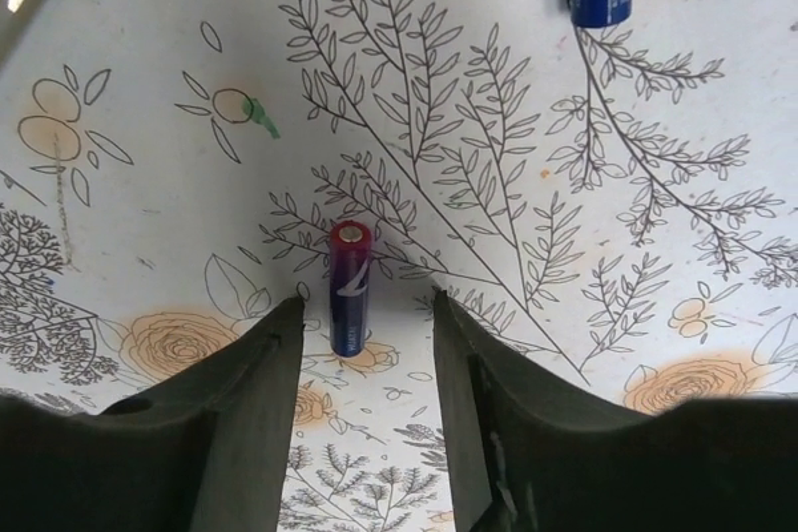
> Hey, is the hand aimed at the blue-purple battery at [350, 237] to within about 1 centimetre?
No.
